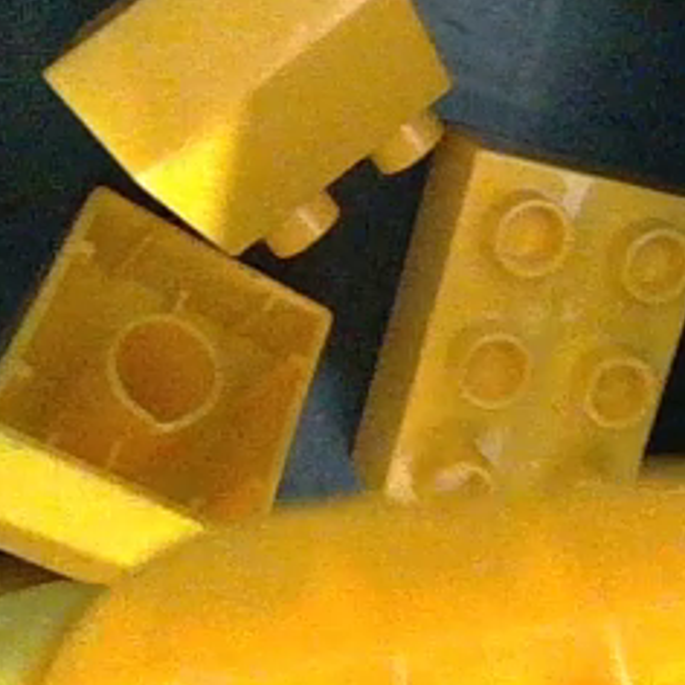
<question>Is the yellow brick seen at (100,364) lost if only the right half of the frame is kept?</question>
<answer>yes</answer>
<question>In a mirrored copy of this image, which would be further left, the orange lego seen at (550,277) or the yellow brick seen at (100,364)?</question>
<answer>the orange lego</answer>
